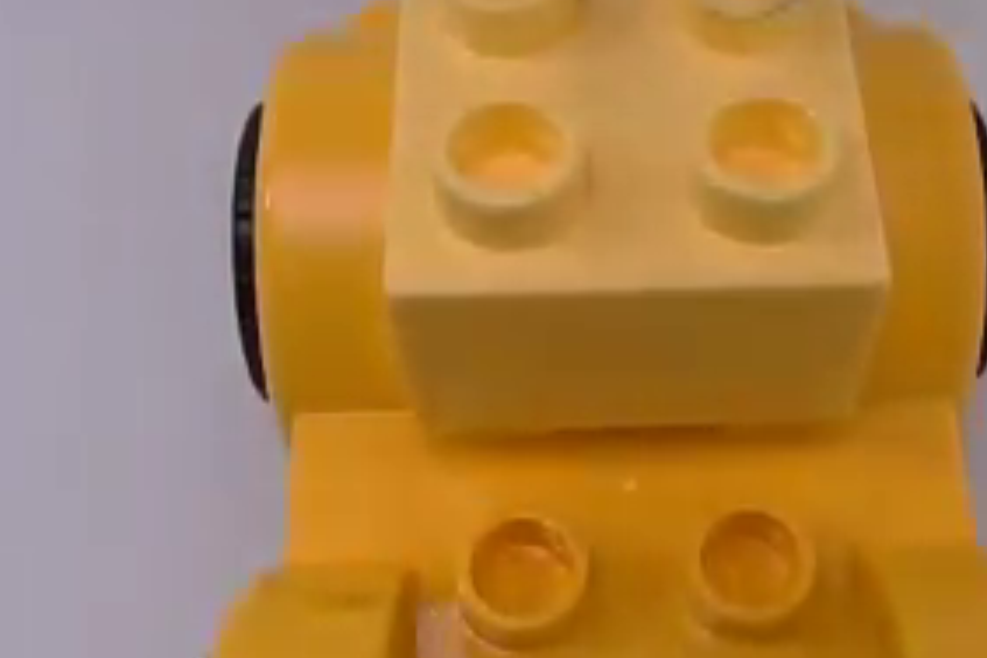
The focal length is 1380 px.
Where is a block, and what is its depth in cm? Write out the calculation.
Pixel: (628, 187)
Endpoints: (390, 164), (869, 164)
Span in the image = 869 − 390 = 479 px
Real span ≈ 3.1 cm
Distance from the camera = focal length × real span / span in the image = 1380 × 3.1 / 479 = 8.9 cm
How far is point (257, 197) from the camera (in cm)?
10.2
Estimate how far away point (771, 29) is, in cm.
9.3
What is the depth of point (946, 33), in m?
0.151
